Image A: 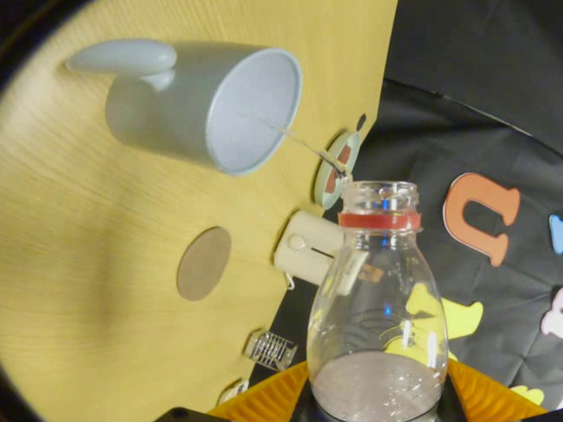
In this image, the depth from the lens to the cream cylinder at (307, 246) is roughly 516 mm.
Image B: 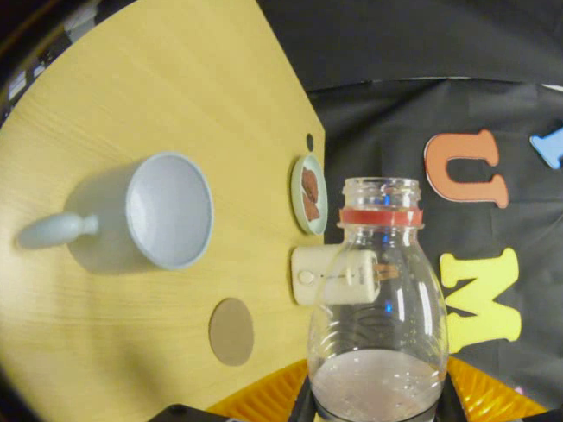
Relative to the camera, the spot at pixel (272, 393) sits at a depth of 96 mm.
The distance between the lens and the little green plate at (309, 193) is 667 mm.
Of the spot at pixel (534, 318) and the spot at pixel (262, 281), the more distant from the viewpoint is the spot at pixel (534, 318).
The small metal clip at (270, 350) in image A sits 560 mm from the camera.
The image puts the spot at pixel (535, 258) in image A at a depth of 738 mm.
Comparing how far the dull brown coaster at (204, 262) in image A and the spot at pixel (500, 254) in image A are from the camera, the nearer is the dull brown coaster at (204, 262) in image A.
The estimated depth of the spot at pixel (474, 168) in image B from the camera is 824 mm.
